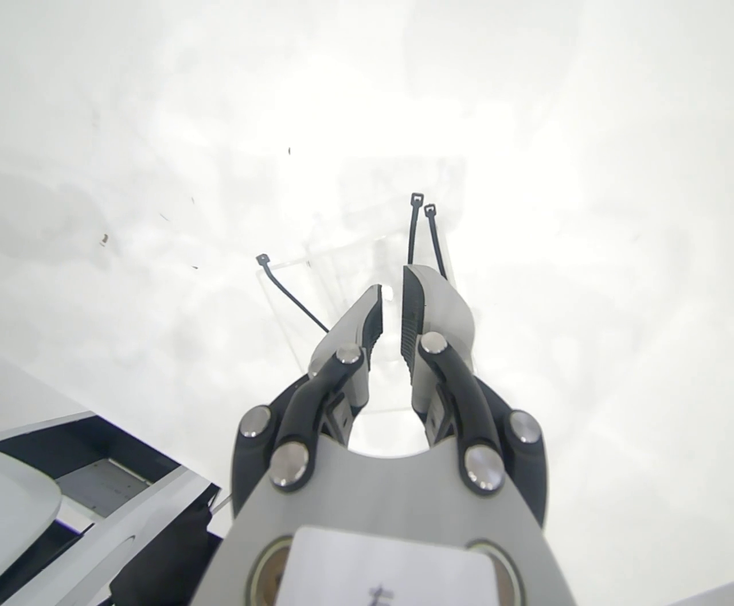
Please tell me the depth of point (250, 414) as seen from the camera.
7.1 centimeters.
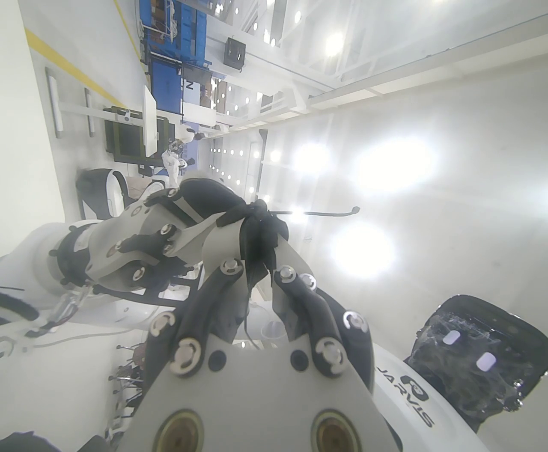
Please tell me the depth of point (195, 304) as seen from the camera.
7.5 centimeters.
